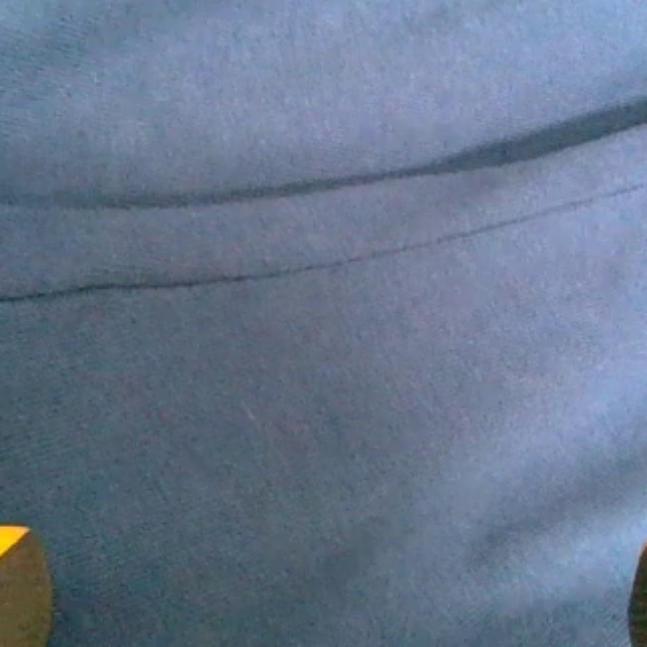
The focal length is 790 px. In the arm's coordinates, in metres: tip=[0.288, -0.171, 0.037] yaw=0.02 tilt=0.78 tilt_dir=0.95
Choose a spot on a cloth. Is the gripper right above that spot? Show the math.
Cloth: at (346, 197)
Where the gripper would land: (256, 541)
Offset right in the image ≈ 0.014 m
Offset up in the image ≈ 0.053 m
Image right, in the arm's axes = (cos(yaw), sin(yaw)) = (cos(0.02), sin(0.02)) = (1.000, 0.020)
Image up, in the arm's axes = (-sin(yaw), cos(yaw)) = (-0.020, 1.000)
Move = offset right × image right + offset up × image up = 0.014 × (1.000, 0.020) + 0.053 × (-0.020, 1.000) = (0.013, 0.053) m
New position = tip + move = (0.288, -0.171) + (0.013, 0.053) = (0.301, -0.118) m
Length of the move = √(0.013² + 0.053²) = 0.055 m
Lined up (within 0.02 m)? 0.055 ≥ 0.02, so no
